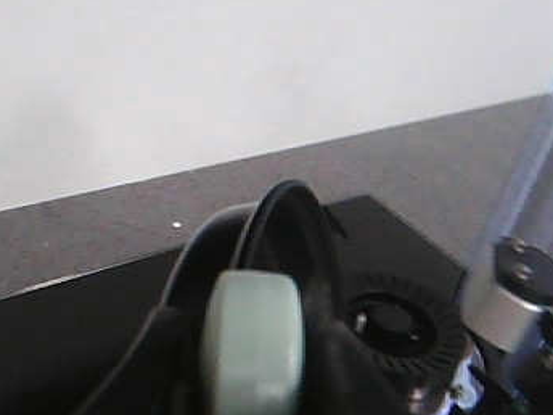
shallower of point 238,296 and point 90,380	point 238,296
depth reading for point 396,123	95.4 centimetres
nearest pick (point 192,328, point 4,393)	point 192,328
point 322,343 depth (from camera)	10.4 centimetres
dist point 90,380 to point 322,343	44.5 centimetres
